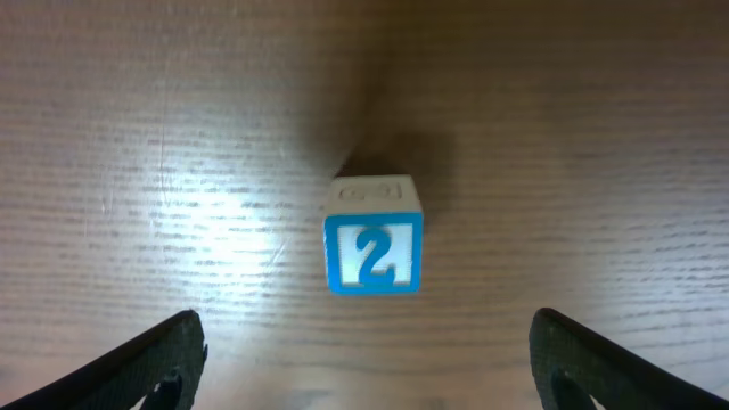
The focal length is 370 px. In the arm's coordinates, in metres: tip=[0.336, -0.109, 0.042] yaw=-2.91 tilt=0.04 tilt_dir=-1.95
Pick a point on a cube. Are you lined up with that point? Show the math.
Cube: pixel (373, 222)
Spot straight below the gripper: (359, 281)
Error right in the picture ≈ 0.005 m
Error up in the picture ≈ 0.020 m
Picture right, in the arm's axes = (cos(yaw), sin(yaw)) = (cos(-2.91), sin(-2.91)) = (-0.973, -0.230)
Picture up, in the arm's axes = (-sin(yaw), cos(yaw)) = (0.230, -0.973)
Move = error right × picture right + error up × picture up = 0.005 × (-0.973, -0.230) + 0.020 × (0.230, -0.973) = (0.000, -0.021) m
New position = tip + move = (0.336, -0.109) + (0.000, -0.021) = (0.336, -0.130) m
Length of the move = √(0.000² + (-0.021)²) = 0.021 m
Lined up (within 0.02 m)? 0.021 ≥ 0.02, so no
